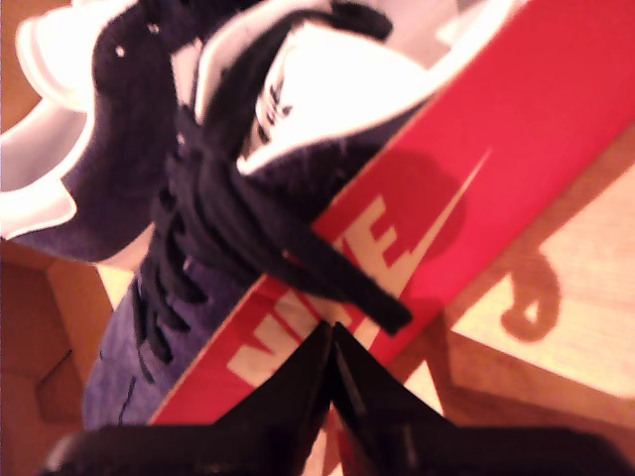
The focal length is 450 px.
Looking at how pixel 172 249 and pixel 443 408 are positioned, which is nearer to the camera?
pixel 172 249

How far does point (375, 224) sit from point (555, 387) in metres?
0.081

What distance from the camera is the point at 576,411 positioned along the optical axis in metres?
0.132

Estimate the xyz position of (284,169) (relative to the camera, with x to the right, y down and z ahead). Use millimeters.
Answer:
(-9, -16, 105)

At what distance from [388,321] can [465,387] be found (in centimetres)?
6.0

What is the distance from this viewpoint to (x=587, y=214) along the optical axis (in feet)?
0.488

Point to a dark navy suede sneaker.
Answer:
(159,198)

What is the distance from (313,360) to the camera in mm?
104

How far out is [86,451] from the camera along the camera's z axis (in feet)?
0.177

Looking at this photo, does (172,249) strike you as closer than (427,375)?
Yes

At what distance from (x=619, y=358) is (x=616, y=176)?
0.058 m

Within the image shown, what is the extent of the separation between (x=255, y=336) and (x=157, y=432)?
0.183 ft

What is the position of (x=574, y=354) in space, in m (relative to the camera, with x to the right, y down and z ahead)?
(0.076, 0.035, 0.137)

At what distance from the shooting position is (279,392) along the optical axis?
9.0cm

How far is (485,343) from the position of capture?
0.155m

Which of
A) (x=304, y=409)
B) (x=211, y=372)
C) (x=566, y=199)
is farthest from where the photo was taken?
(x=566, y=199)

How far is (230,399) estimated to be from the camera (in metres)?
0.122

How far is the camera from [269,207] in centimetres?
10.3
